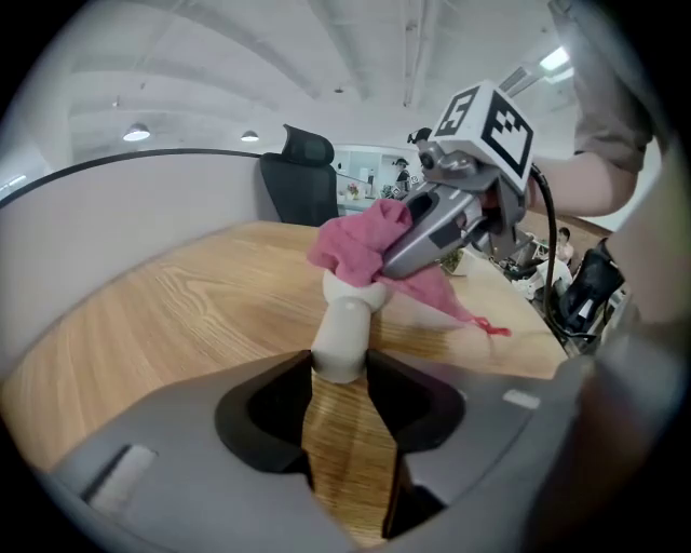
i need the depth for the spot at x=221, y=199

43.3 centimeters

Which is farther from the spot the photo was taken from, the cloth located at x=362, y=245 or the handle located at x=342, y=331?

the cloth

Can you tell how far the spot at x=469, y=224 is from the camera?

11.3 centimeters

Is the gap between the camera and the spot at x=347, y=250 smaller than 8 centimeters? True or false?

false

More than 30 centimeters between the camera and the spot at x=282, y=212? True or false?

true

What distance is the spot at x=273, y=273 from the camera at?

24.7 centimeters

